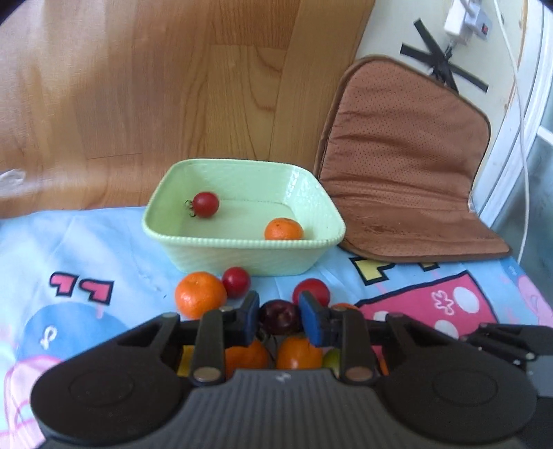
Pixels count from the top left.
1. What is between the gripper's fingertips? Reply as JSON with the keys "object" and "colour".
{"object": "small round tomato-like item", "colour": "dark red"}
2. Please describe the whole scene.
A black gripper reaches over a group of small round red and orange fruits on a colourful cloth. Behind them is a pale green bowl with a red item and an orange item inside. A wood-grain panel and a brown, cushion-like object with a stitched edge stand at the back.
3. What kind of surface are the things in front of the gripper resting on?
They are on a surface covered with a colourful patterned cloth in light blue, pink and white.
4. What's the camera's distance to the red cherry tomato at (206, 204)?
269 mm.
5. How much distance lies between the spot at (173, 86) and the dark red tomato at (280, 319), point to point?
270 mm.
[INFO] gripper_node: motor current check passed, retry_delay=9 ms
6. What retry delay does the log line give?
9 ms
